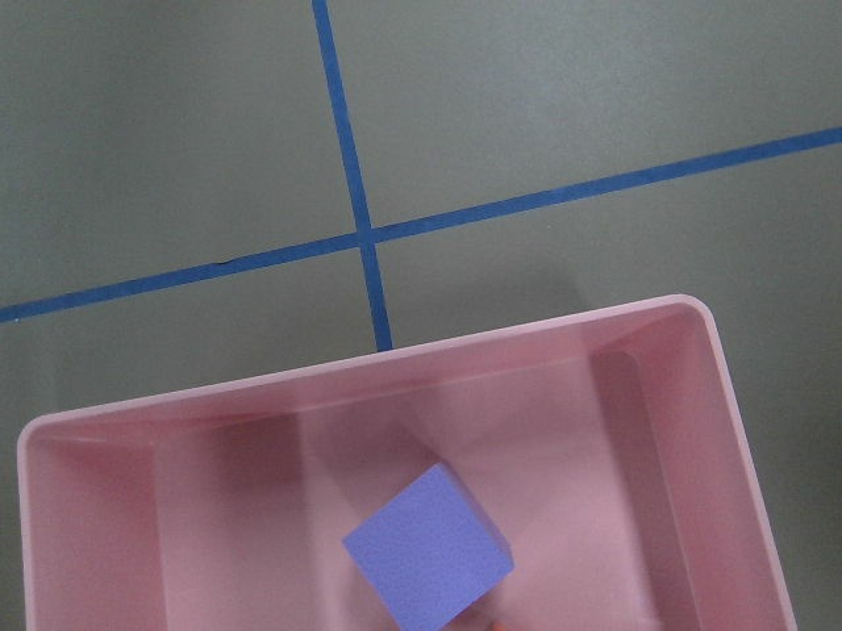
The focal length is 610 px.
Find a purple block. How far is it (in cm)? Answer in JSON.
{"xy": [430, 551], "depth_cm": 29.7}
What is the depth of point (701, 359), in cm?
27.2
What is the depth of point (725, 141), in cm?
38.4
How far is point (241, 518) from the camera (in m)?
0.369
